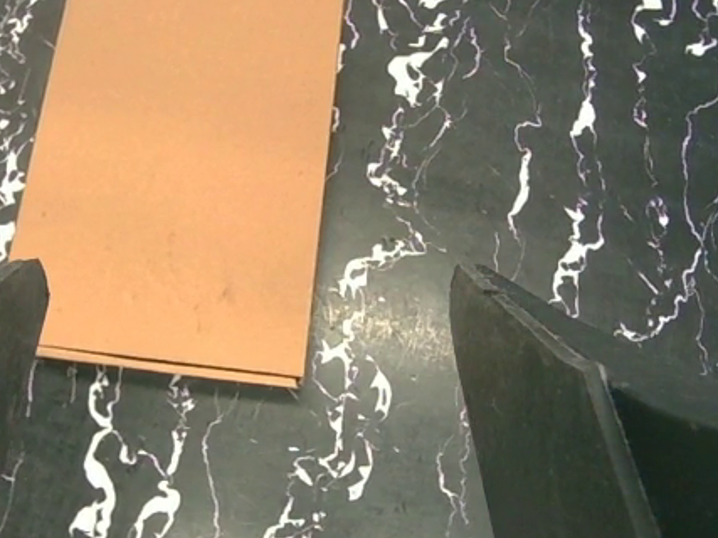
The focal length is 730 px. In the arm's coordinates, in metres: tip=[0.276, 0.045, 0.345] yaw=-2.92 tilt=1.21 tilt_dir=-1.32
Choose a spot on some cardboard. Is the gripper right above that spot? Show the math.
Cardboard: pixel (172, 200)
Going straight down, the gripper lands at: (301, 387)
Gap right in the picture: about -0.074 m
Gap up in the picture: about 0.109 m
Picture right, in the arm's axes = (cos(yaw), sin(yaw)) = (cos(-2.92), sin(-2.92)) = (-0.976, -0.220)
Picture up, in the arm's axes = (-sin(yaw), cos(yaw)) = (0.220, -0.976)
Move = gap right * picture right + gap up * picture up = -0.074 * (-0.976, -0.220) + 0.109 * (0.220, -0.976) = (0.096, -0.090) m
Target = tip + move = (0.276, 0.045) + (0.096, -0.090) = (0.372, -0.045) m
Length of the move = sqrt(0.096^2 + (-0.090)^2) = 0.132 m
Lined up (within 0.02 m)? 0.132 >= 0.02, so no
